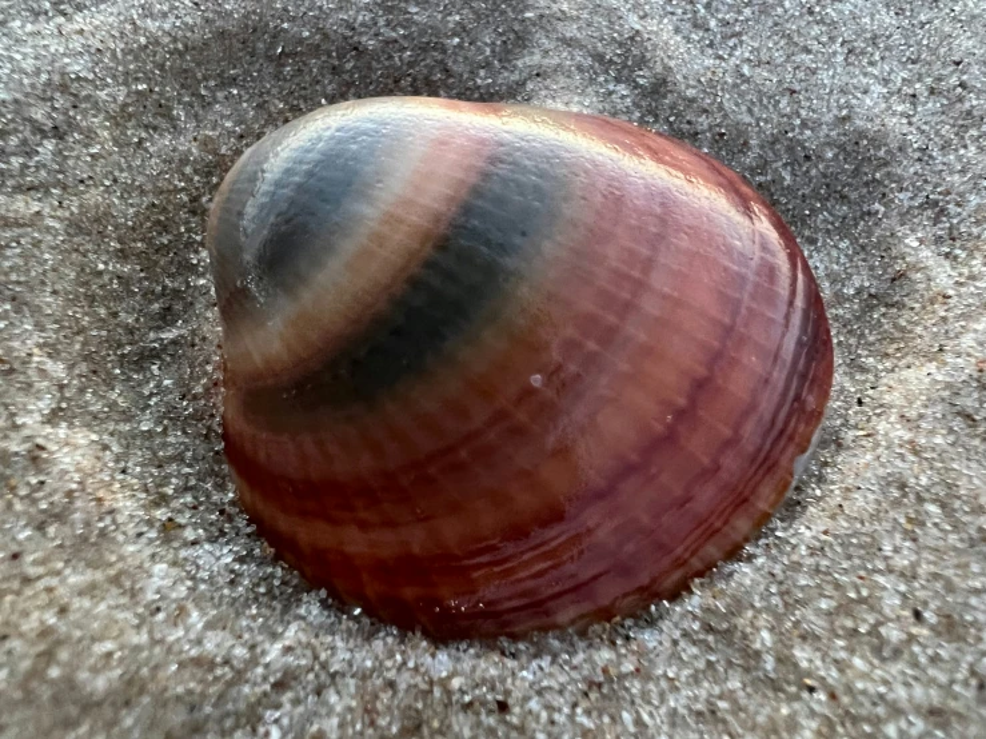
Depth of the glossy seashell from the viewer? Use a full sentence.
The distance from the camera to the glossy seashell is 5.9 cm.

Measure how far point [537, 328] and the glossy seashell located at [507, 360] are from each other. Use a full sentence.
Going straight from point [537, 328] to the glossy seashell located at [507, 360] covers 0.2 cm.

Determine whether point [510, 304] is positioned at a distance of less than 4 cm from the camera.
no

